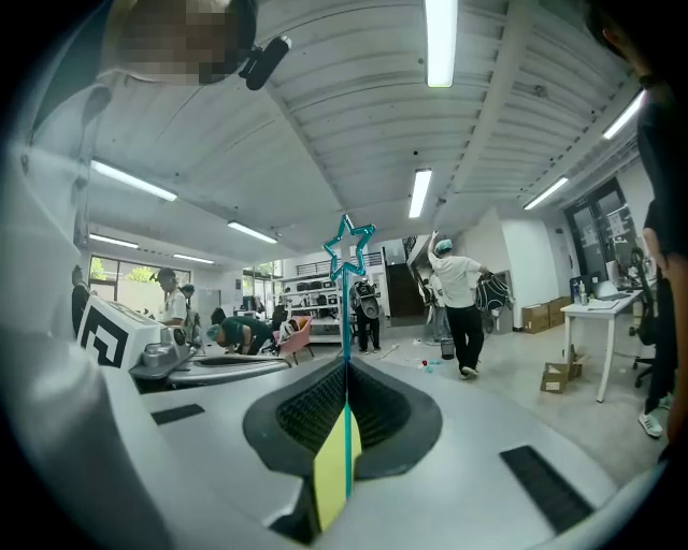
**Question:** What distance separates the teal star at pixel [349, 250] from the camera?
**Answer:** That's 4.6 metres.

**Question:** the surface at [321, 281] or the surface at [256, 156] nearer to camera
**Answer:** The surface at [256, 156], it seems.

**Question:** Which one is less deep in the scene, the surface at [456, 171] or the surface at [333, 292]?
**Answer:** The closer one is the surface at [456, 171].

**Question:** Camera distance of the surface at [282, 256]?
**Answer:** About 5.1 metres.

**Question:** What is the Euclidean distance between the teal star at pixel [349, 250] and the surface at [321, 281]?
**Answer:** It's about 1.2 metres.

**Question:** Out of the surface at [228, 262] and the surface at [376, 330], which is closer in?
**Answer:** the surface at [376, 330]

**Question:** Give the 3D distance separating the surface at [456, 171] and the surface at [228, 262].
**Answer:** Roughly 6.8 metres.

